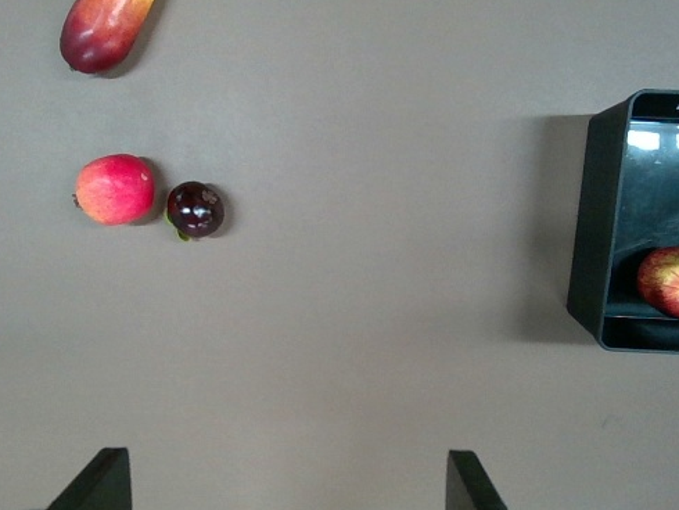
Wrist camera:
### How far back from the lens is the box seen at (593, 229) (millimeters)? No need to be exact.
About 551 mm

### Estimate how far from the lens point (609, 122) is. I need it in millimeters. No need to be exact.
About 530 mm

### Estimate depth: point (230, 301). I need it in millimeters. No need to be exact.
About 624 mm

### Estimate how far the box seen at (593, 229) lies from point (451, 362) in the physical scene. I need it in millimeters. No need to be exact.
About 212 mm

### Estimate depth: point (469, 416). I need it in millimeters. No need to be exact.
About 638 mm

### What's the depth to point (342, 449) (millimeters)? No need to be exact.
About 649 mm

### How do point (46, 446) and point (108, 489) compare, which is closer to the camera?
Point (108, 489)

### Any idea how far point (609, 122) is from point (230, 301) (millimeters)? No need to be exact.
About 439 mm

